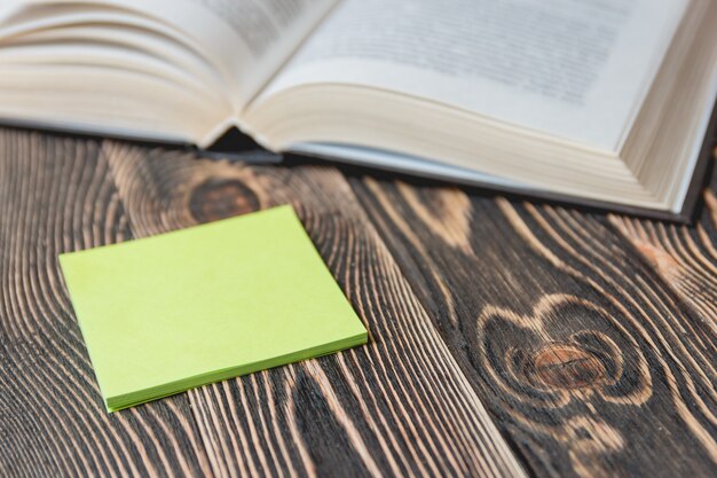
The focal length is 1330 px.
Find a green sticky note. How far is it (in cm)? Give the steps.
Position in the image: (206, 305)
Edges: (80, 323), (339, 289)
Apparent span = sqrt((339 - 80)^2 + (323 - 289)^2) = 261 px
Physical span: about 7.4 cm
Distance = focal length * physical span / apparent span = 1330 * 7.4 / 261 = 37.7 cm
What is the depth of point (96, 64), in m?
0.458
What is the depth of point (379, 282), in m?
0.392
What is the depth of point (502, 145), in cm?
42.2
